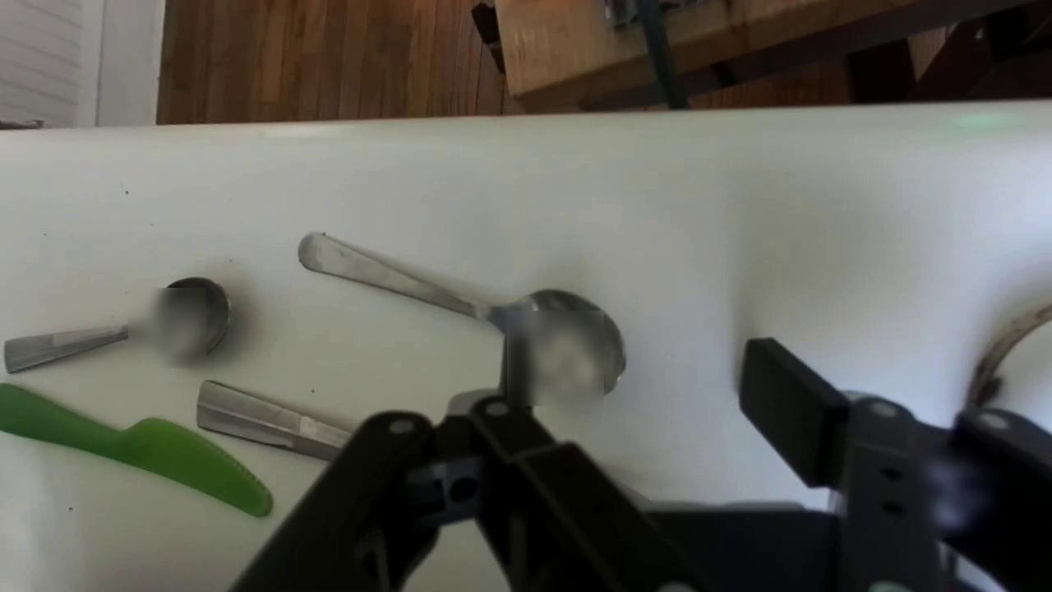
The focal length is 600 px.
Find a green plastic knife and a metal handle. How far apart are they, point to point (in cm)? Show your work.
Green plastic knife: at (186, 460), depth ≈ 24.6 cm
Metal handle: at (256, 420), depth ≈ 23.4 cm
Difference in the image plane ≈ 3.9 cm
Depth difference = 24.6 - 23.4 = 1.2 cm
Straight-line distance = sqrt(difference in the image plane^2 + depth difference^2) = sqrt(3.9^2 + 1.2^2) = 4.1 cm
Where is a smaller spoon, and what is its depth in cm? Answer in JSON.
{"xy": [66, 345], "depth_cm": 27.5}
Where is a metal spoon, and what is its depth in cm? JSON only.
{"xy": [385, 275], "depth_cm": 21.4}
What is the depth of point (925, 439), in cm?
11.9
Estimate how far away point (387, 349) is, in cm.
21.4
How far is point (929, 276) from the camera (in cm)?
15.5
